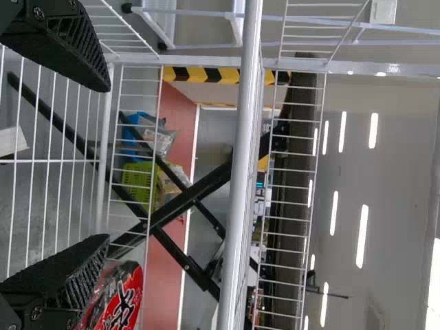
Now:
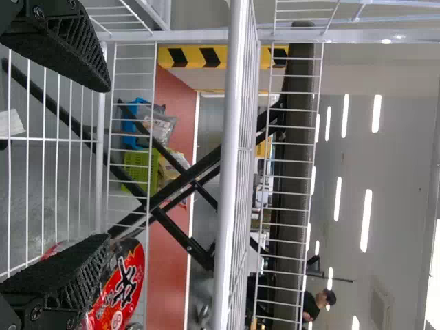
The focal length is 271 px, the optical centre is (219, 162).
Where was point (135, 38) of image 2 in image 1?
[140, 64]
